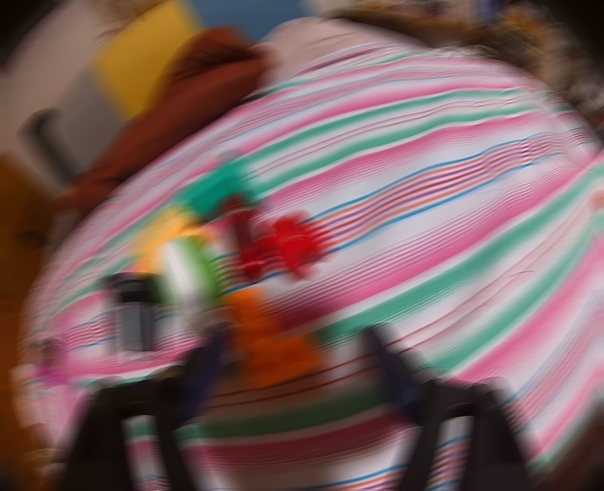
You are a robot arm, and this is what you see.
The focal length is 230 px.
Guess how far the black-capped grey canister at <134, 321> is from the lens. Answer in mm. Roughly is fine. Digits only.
133

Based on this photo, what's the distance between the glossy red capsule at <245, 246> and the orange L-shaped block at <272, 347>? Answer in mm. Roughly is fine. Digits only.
68

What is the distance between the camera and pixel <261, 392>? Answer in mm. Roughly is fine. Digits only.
129

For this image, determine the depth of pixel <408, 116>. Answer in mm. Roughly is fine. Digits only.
183

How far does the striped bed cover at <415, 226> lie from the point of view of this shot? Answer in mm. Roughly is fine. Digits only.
143

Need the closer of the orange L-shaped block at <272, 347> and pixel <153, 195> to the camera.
orange L-shaped block at <272, 347>

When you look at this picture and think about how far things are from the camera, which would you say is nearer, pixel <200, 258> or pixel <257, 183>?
pixel <200, 258>

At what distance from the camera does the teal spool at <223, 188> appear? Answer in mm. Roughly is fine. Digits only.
171

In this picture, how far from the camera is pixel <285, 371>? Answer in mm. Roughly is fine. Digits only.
114

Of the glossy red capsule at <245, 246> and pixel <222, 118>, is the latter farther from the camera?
yes

